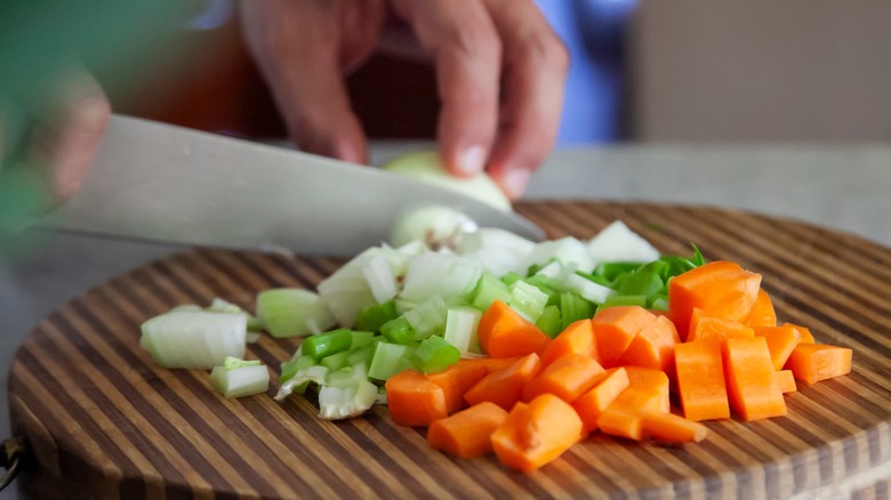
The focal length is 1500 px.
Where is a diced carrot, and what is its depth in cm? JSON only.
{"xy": [537, 433], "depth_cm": 41.8}
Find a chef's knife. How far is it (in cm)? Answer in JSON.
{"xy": [246, 194], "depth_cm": 57.3}
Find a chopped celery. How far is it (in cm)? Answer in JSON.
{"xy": [293, 312], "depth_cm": 53.2}
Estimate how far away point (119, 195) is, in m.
0.559
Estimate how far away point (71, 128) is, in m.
0.482
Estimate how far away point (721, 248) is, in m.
0.592
